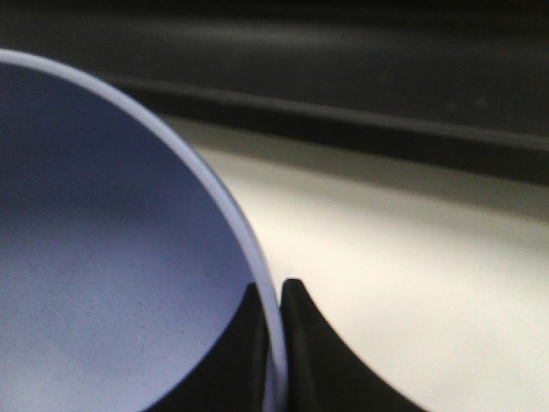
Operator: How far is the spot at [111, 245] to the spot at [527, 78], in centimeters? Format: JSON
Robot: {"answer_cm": 27.4}
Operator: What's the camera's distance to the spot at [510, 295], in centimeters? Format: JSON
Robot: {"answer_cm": 31.8}
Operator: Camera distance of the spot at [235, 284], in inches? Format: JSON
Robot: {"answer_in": 5.4}
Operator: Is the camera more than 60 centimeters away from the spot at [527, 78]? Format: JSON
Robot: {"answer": false}
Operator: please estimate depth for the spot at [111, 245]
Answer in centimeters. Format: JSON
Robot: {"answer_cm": 14.6}
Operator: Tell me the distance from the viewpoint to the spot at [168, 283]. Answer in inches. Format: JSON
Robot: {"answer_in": 5.6}
